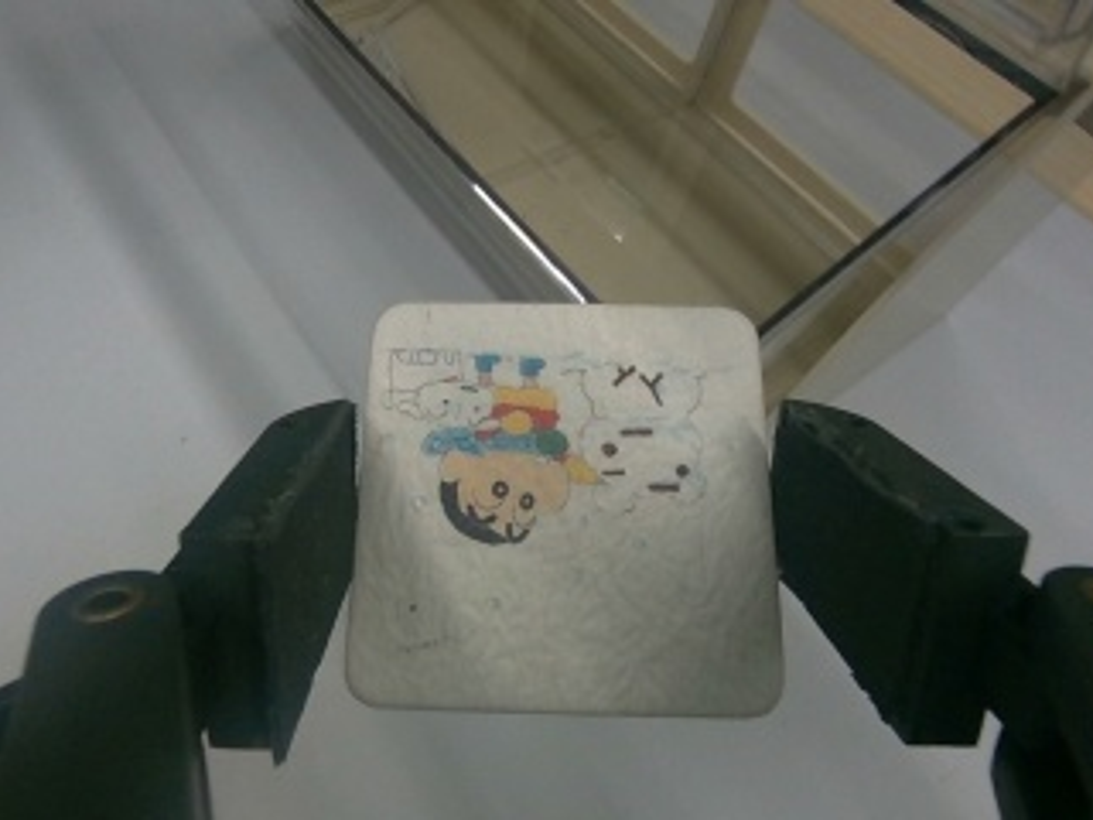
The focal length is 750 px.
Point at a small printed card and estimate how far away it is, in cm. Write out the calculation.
Pixel: (565, 589)
Opposite edges: (363, 503), (769, 513)
Apparent span = √((769 − 363)² + (513 − 503)²) = 406 px
Physical span ≈ 4.8 cm
Depth = focal length × physical span ÷ apparent span = 750 × 4.8 ÷ 406 = 8.9 cm
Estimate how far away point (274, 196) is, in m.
0.261
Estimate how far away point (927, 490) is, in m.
0.071
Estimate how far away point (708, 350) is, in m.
0.093
